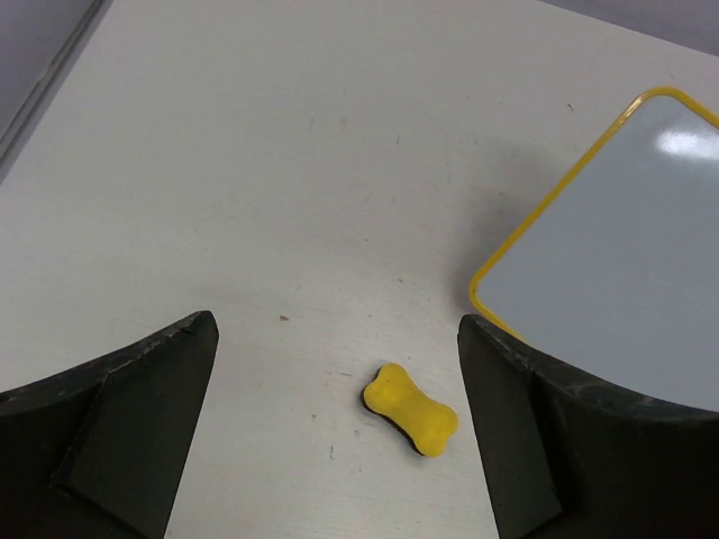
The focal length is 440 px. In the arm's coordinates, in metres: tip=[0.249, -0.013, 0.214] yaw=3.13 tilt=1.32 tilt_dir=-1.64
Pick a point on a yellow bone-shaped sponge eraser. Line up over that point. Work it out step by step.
Yellow bone-shaped sponge eraser: pixel (393, 395)
Where the gripper would land: (292, 408)
Error right in the image ~ 0.074 m
Error up in the image ~ 0.009 m
Image right, in the arm's axes = (cos(yaw), sin(yaw)) = (cos(3.13), sin(3.13)) = (-1.000, 0.012)
Image up, in the arm's axes = (-sin(yaw), cos(yaw)) = (-0.012, -1.000)
Move = error right * image right + error up * image up = 0.074 * (-1.000, 0.012) + 0.009 * (-0.012, -1.000) = (-0.074, -0.008) m
New position = tip + move = (0.249, -0.013) + (-0.074, -0.008) = (0.175, -0.021) m
Length of the move = sqrt((-0.074)**2 + (-0.008)**2) = 0.074 m
Lined up to begin with (within 0.02 m)? 0.074 >= 0.02, so no
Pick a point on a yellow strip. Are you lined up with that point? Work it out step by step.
Yellow strip: pixel (665, 90)
Where the gripper would land: (292, 408)
Error right in the image ~ 0.239 m
Error up in the image ~ 0.201 m
Image right, in the arm's axes = (cos(yaw), sin(yaw)) = (cos(3.13), sin(3.13)) = (-1.000, 0.012)
Image up, in the arm's axes = (-sin(yaw), cos(yaw)) = (-0.012, -1.000)
Move = error right * image right + error up * image up = 0.239 * (-1.000, 0.012) + 0.201 * (-0.012, -1.000) = (-0.241, -0.198) m
New position = tip + move = (0.249, -0.013) + (-0.241, -0.198) = (0.008, -0.211) m
Length of the move = sqrt((-0.241)**2 + (-0.198)**2) = 0.312 m
Lined up (within 0.02 m)? 0.312 >= 0.02, so no
